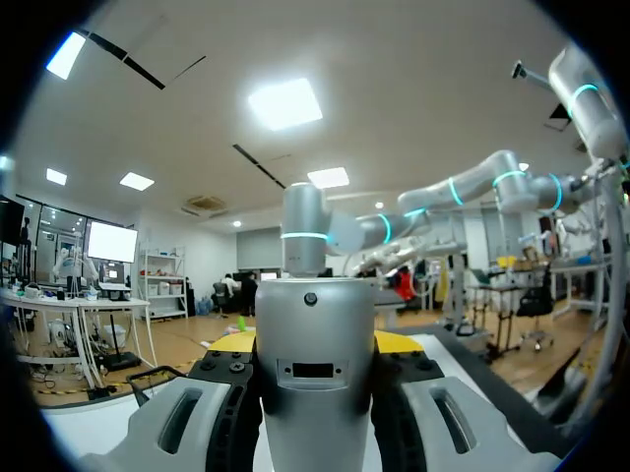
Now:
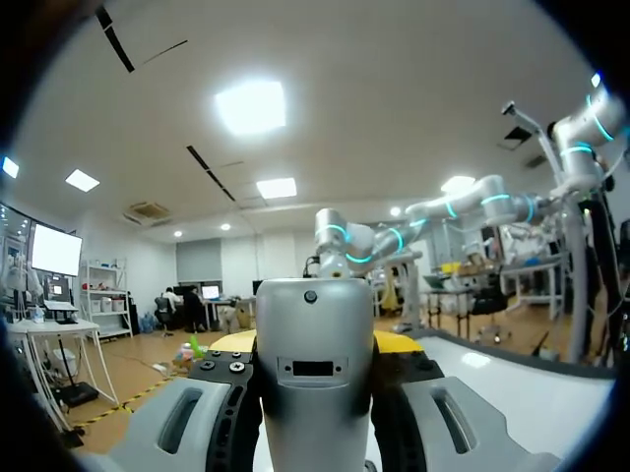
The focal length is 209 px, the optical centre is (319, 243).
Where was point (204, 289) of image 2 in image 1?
[263, 276]
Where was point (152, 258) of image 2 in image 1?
[211, 246]
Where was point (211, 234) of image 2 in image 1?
[269, 223]
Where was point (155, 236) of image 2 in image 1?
[214, 226]
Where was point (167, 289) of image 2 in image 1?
[226, 275]
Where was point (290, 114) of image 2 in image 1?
[324, 106]
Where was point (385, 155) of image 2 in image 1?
[431, 140]
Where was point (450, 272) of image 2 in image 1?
[505, 267]
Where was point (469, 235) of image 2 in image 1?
[526, 226]
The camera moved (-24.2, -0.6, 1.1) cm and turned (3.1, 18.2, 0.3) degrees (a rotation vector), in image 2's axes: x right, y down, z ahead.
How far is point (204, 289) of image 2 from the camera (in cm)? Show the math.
Same point in image 1: (263, 276)
Lens distortion: too large to triangulate
Depth ~ 475.0 cm
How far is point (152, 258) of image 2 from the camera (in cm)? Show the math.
Same point in image 1: (211, 246)
Lens distortion: too large to triangulate
Depth ~ 412.4 cm
